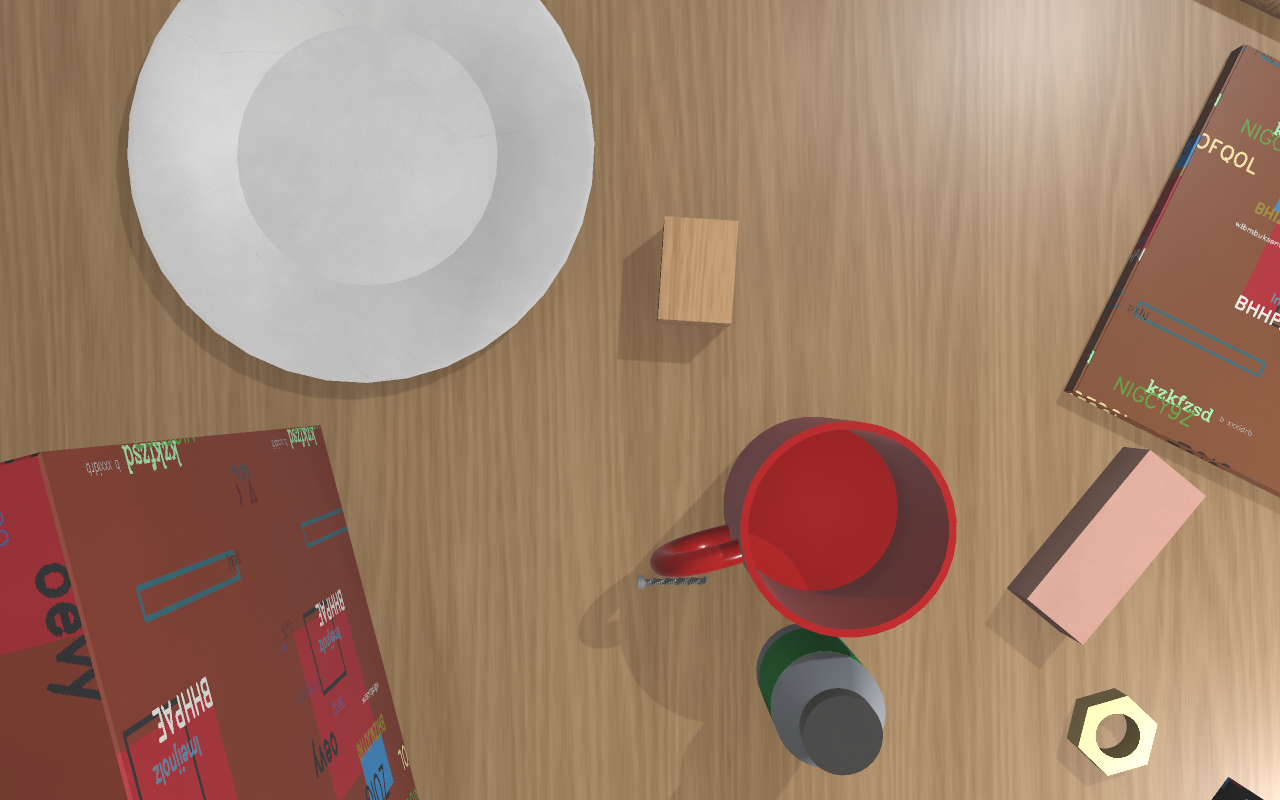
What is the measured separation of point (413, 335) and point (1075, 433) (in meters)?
0.307

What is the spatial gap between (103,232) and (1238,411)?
0.525 m

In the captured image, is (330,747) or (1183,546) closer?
(330,747)

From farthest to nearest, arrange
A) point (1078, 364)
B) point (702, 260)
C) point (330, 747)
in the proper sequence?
1. point (1078, 364)
2. point (702, 260)
3. point (330, 747)

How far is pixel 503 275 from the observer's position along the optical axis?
61.1cm

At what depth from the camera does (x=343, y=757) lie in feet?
1.711

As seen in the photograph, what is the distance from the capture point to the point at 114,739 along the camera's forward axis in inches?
13.09

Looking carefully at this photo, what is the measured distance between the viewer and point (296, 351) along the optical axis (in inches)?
23.93

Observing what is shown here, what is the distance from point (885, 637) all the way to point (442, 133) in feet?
1.014

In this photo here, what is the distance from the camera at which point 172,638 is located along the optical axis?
1.261 feet

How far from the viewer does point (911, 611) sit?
51.8 centimetres

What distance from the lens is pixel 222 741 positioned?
0.402m

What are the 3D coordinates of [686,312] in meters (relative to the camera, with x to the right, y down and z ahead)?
(0.020, -0.038, 0.583)

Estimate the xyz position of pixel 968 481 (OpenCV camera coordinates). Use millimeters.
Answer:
(152, 38, 624)

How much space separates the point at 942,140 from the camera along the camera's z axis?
0.624 m

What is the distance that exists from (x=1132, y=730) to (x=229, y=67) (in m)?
0.511

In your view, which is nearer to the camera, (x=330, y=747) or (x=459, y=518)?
(x=330, y=747)
